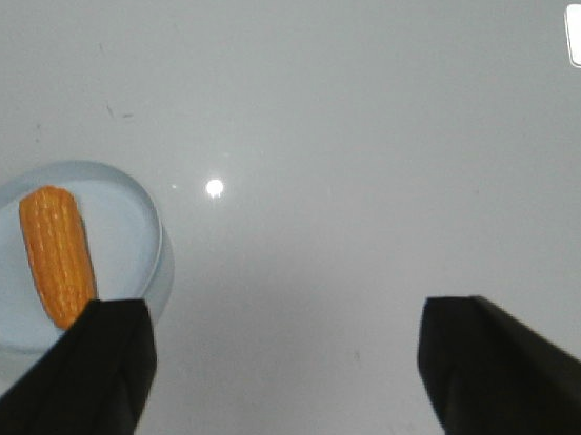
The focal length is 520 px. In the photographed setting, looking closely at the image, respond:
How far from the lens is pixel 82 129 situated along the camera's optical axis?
516 millimetres

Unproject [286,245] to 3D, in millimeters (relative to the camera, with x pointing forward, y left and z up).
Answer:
(456, 3, -24)

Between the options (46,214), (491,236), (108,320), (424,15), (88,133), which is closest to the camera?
(108,320)

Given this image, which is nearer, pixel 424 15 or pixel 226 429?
pixel 226 429

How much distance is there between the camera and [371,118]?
1.688ft

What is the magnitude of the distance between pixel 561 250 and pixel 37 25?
23.14 inches

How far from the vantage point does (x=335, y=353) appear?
0.416 metres

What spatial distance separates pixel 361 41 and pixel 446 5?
10.9cm

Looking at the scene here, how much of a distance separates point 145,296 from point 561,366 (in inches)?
15.48

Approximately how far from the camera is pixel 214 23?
576mm

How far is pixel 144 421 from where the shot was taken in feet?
1.299

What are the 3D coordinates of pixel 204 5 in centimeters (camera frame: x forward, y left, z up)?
(58.8, 9.9, 24.4)

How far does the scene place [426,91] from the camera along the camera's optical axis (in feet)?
1.730

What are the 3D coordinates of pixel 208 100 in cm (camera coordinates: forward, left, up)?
(52.9, 8.4, 12.1)

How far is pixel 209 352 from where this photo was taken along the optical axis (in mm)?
418

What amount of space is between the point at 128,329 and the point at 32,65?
55.2 cm

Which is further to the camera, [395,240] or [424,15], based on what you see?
[424,15]

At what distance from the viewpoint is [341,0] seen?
58.7 cm

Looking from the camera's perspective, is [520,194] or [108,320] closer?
[108,320]

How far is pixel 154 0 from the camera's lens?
0.594 m

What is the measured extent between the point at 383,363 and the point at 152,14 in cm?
45.1

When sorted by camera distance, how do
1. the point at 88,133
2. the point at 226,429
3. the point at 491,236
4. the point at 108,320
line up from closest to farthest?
the point at 108,320 → the point at 226,429 → the point at 491,236 → the point at 88,133

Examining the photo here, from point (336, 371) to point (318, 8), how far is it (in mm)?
395
